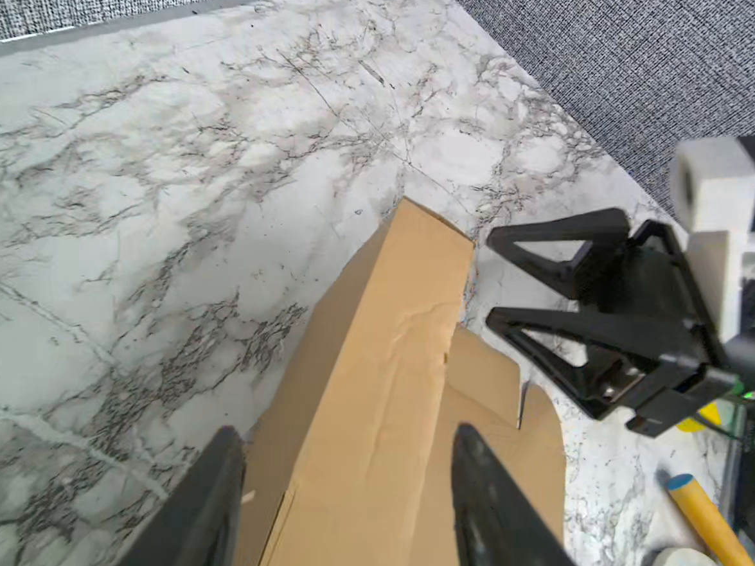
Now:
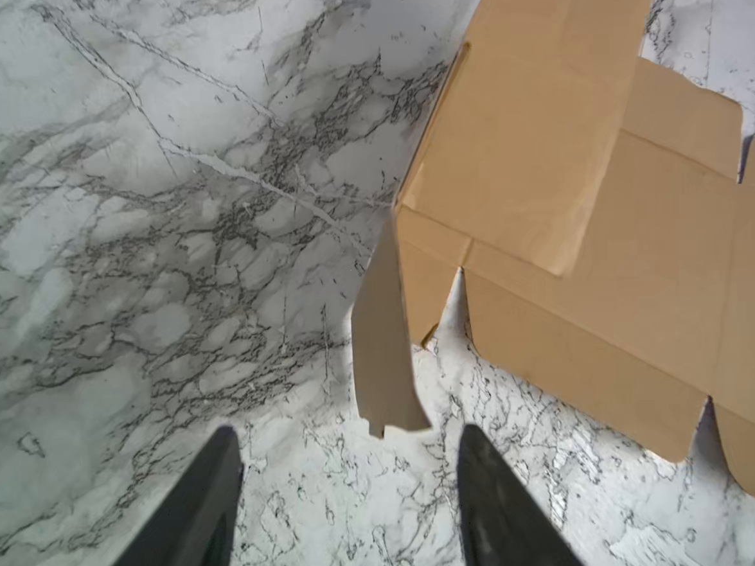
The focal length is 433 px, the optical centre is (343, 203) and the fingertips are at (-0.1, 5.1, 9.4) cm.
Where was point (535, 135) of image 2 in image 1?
out of view
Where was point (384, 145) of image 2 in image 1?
[231, 398]
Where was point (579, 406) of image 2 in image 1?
out of view
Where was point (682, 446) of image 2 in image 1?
out of view
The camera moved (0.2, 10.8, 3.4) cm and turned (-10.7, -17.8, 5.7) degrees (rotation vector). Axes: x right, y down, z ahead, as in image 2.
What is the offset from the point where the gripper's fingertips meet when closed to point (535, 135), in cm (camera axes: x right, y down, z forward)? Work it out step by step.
In image 1: out of view, so can't triangulate
Depth: about 12.0 cm
Right of the camera = (x - centre x) * depth / focal length = (535 - 343) * 12.0 / 433 = 5.3 cm
Down from the camera = (y - centre y) * depth / focal length = (135 - 203) * 12.0 / 433 = -1.9 cm
From the fingertips = (right, down, depth) - fingertips = (5.3, -1.9, 12.0) - (-0.1, 5.1, 9.4) = (5.4, -7.0, 2.6) cm
Would closing now pinch that exact spot? no
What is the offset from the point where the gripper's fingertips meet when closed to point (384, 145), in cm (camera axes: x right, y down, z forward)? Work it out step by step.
In image 1: (231, 398)
Lens distortion: small, but non-square pixels can throw off triangulation
Depth: about 29.7 cm
Right of the camera: about 2.8 cm
Down from the camera: about -3.7 cm
From the fingertips = (right, down, depth) - fingertips = (2.8, -3.7, 29.7) - (-0.1, 5.1, 9.4) = (2.9, -8.8, 20.3) cm
Would closing now pinch that exact spot? no
